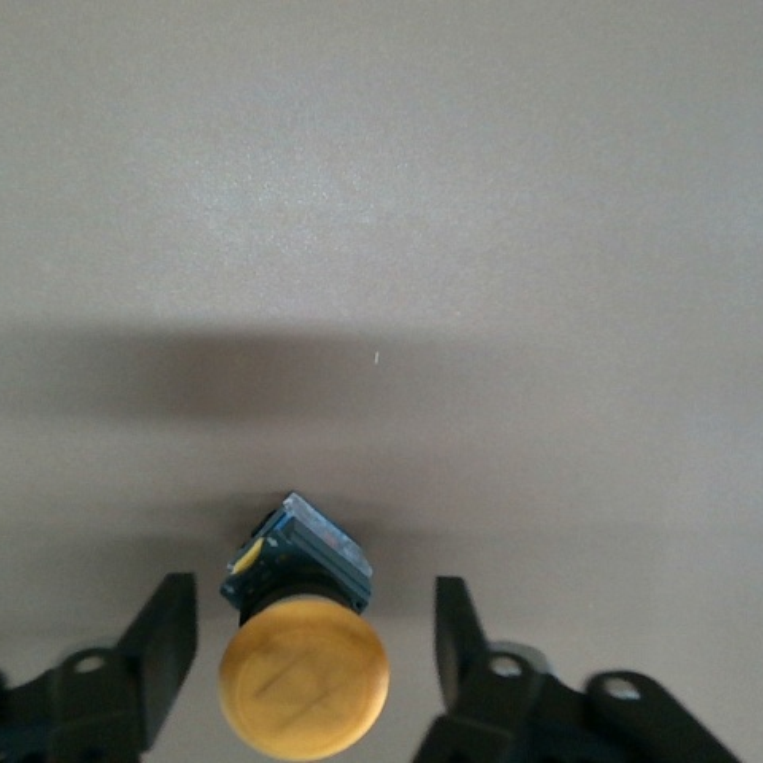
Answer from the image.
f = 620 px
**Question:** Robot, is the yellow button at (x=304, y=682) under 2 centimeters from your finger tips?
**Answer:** no

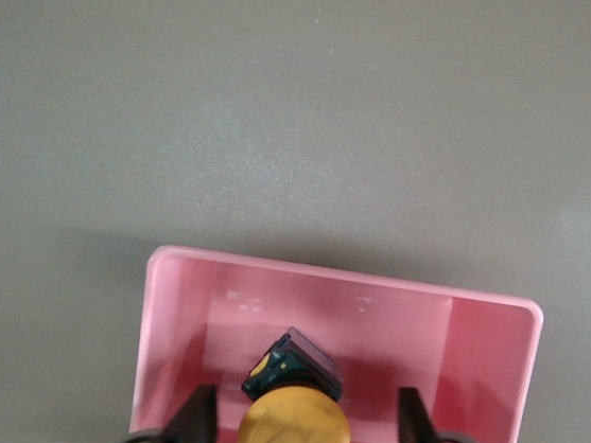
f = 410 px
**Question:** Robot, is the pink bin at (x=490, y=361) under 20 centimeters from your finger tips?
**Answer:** yes

